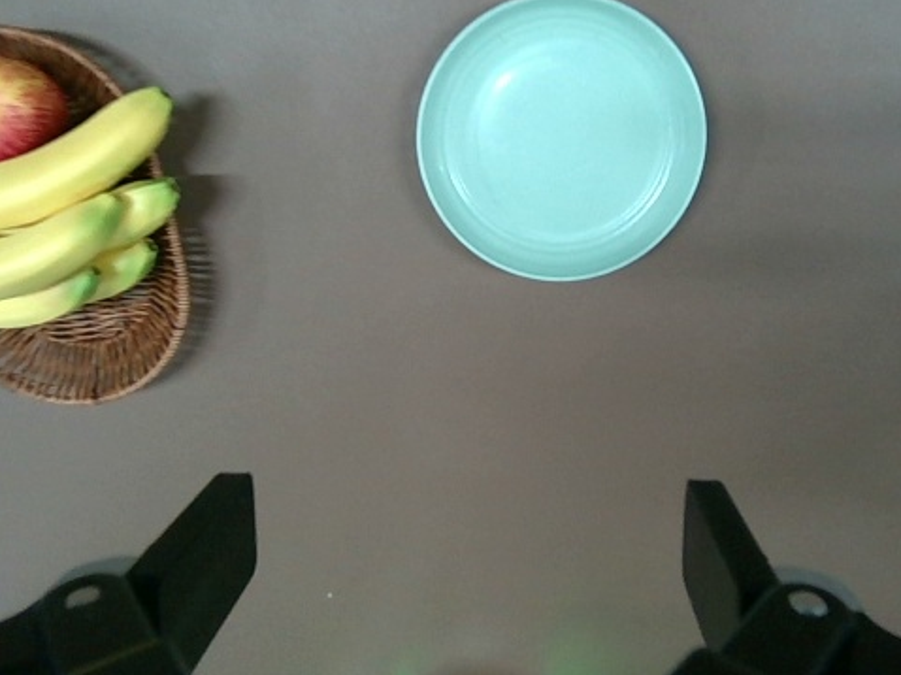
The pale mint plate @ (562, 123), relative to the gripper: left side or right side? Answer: right
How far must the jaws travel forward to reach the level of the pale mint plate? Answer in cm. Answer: 36.5 cm
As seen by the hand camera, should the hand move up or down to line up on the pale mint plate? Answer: up
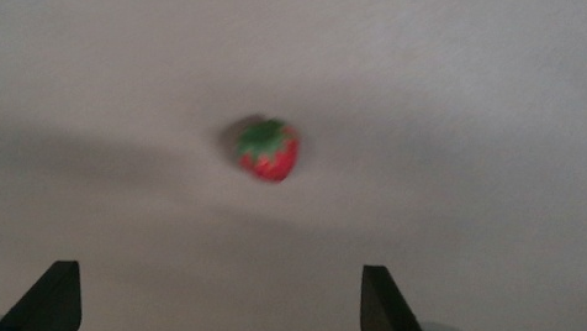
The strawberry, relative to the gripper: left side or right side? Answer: right
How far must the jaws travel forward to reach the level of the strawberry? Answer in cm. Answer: 7.6 cm
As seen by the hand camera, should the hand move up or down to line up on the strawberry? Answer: up
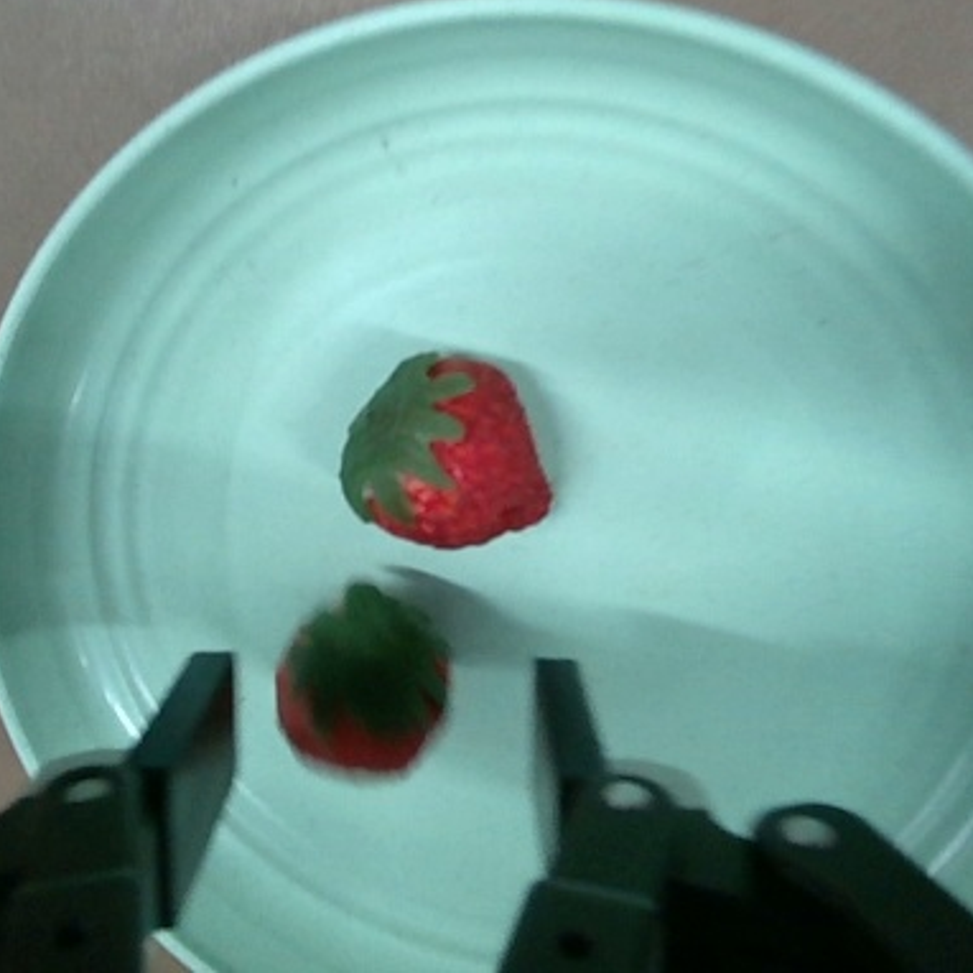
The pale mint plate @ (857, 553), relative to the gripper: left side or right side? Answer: right
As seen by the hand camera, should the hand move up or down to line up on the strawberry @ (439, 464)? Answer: up
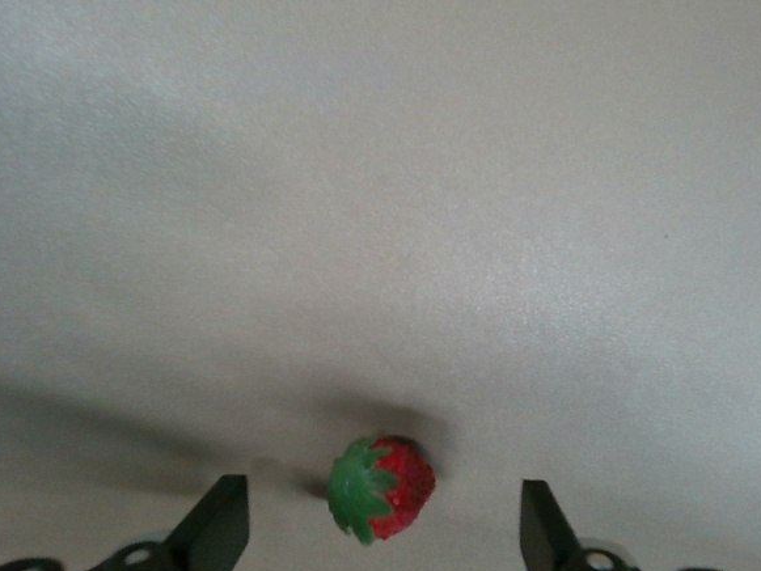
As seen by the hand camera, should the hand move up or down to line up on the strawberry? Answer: up
